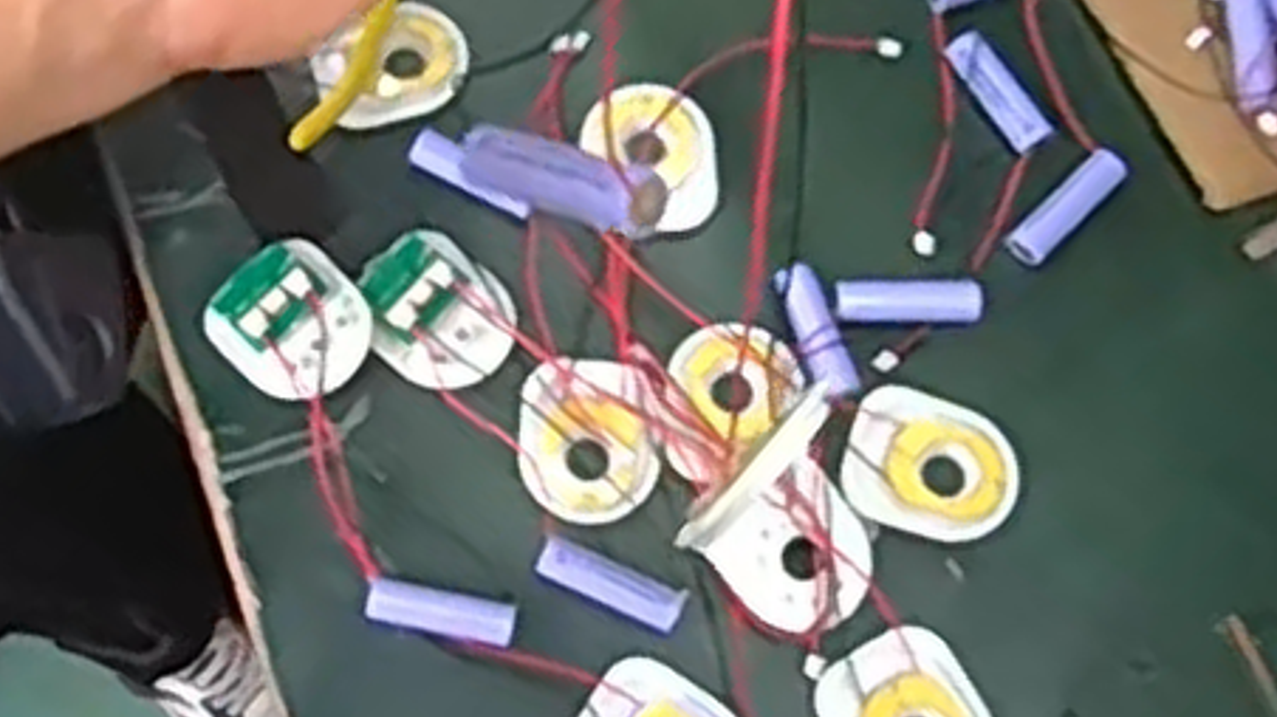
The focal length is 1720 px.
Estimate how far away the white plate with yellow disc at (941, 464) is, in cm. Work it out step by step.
Edge pixels: (845, 441), (1020, 496)
Physical span ≈ 6.4 cm
Span in pixels = √((1020 - 845)² + (496 - 441)²) = 183 px
Distance from the camera = focal length · physical span / span in pixels = 1720 · 6.4 / 183 = 60.2 cm
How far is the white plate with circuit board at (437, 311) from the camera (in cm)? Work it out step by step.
Edge pixels: (435, 230), (435, 392)
Physical span ≈ 5.9 cm
Span in pixels = 392 - 230 = 162 px
Distance from the camera = focal length · physical span / span in pixels = 1720 · 5.9 / 162 = 62.6 cm
